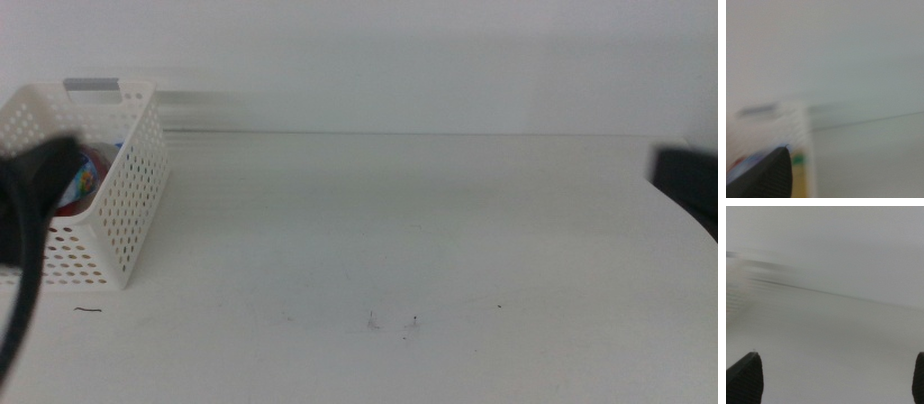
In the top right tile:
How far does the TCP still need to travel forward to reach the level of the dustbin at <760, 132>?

351 mm.

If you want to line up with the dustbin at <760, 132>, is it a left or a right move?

Left.

